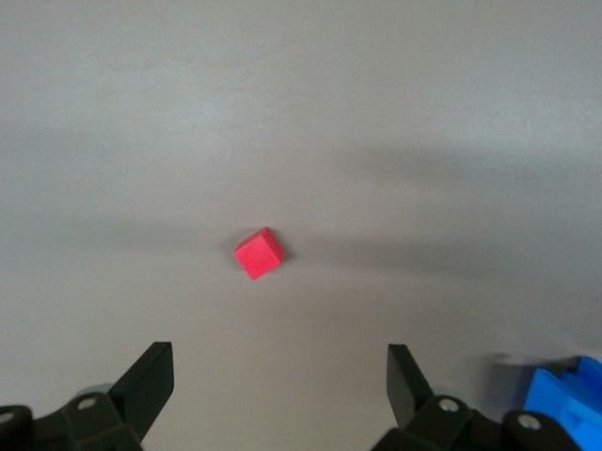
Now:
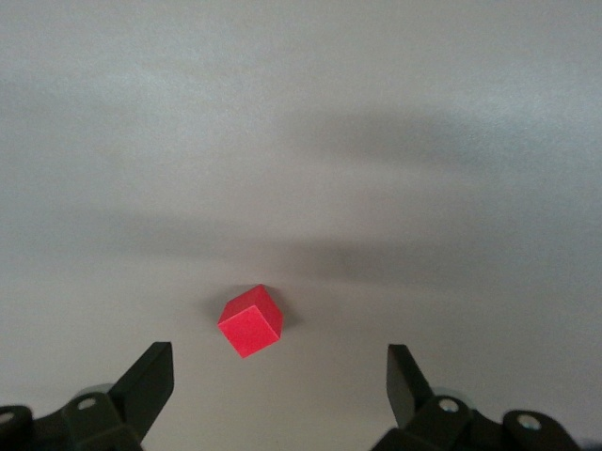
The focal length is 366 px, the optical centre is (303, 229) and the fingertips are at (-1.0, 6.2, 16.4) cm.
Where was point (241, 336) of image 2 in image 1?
[250, 261]
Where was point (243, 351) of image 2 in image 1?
[252, 274]
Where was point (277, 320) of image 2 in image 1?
[279, 252]
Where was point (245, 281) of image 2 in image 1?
[254, 225]
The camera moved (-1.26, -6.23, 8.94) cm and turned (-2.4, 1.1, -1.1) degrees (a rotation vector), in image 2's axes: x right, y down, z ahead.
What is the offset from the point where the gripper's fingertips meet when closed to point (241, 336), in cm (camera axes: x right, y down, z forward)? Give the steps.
Same point in image 1: (250, 261)
Lens distortion: small
Without the rotation = (250, 261) rotated by (2.4, -1.1, 1.1) degrees = (243, 245)
Disparity in y = 245 − 336 = -91 px
Pixels from centre = 245 − 229 = 16 px
Depth = (focal length × move down − pixels from centre × move ahead) ÷ disparity = (366 × (-6.23) − 16 × 8.94) ÷ (-91) = (-2280.18 − 143.04) ÷ (-91) = -2423.22 ÷ (-91) = 26.6 cm
Right of the camera = (x − centre x) × depth ÷ focal length = (241 − 303) × 26.6 ÷ 366 = -4.5 cm
Down from the camera = (y − centre y) × depth ÷ focal length = (336 − 229) × 26.6 ÷ 366 = 7.8 cm
From the fingertips = (right, down, depth) − fingertips = (-4.5, 7.8, 26.6) − (-1.0, 6.2, 16.4) = (-3.5, 1.6, 10.2) cm
Is that point where the fingertips would close? no
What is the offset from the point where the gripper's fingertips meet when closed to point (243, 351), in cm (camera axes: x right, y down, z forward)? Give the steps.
Same point in image 1: (252, 274)
Lens distortion: small
Without the rotation = (252, 274) rotated by (2.4, -1.1, 1.1) degrees = (244, 258)
Disparity in y = 258 − 351 = -93 px
Pixels from centre = 258 − 229 = 29 px
Depth = (focal length × move down − pixels from centre × move ahead) ÷ disparity = (366 × (-6.23) − 29 × 8.94) ÷ (-93) = (-2280.18 − 259.26) ÷ (-93) = -2539.44 ÷ (-93) = 27.3 cm
Right of the camera ≈ -4.6 cm
Down from the camera ≈ 9.2 cm
From the fingertips = (right, down, depth) − fingertips = (-4.6, 9.2, 27.3) − (-1.0, 6.2, 16.4) = (-3.6, 3.0, 10.9) cm
Is that point where the fingertips would close? no
